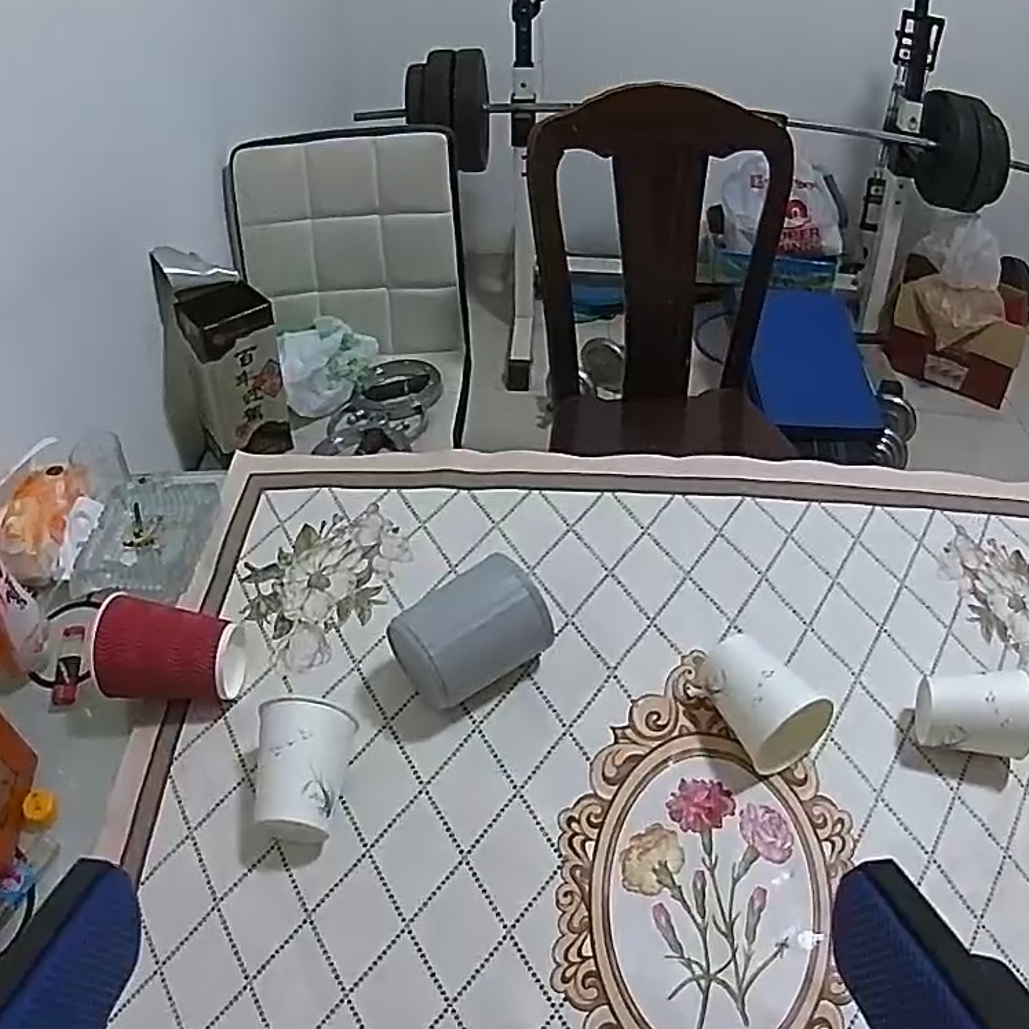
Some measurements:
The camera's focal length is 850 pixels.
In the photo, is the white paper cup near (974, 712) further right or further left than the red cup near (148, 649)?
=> right
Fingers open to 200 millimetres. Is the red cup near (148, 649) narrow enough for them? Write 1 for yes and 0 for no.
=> 1
